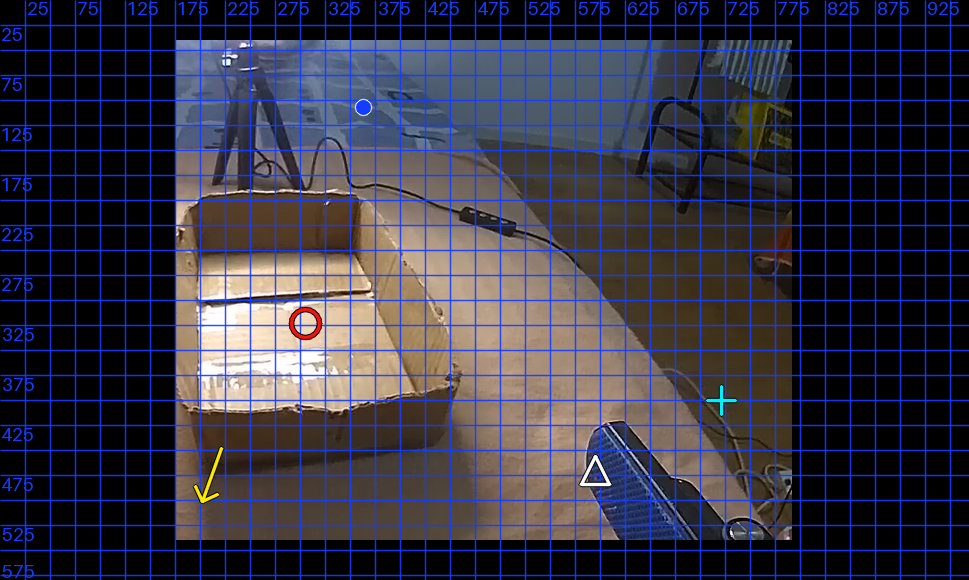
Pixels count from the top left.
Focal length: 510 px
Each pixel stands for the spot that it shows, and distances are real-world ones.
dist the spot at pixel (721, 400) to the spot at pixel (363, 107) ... 99.1 cm
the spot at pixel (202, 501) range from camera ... 24.9 cm
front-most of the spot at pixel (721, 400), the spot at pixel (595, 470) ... The spot at pixel (595, 470)
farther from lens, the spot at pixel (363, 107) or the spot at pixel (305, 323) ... The spot at pixel (363, 107)
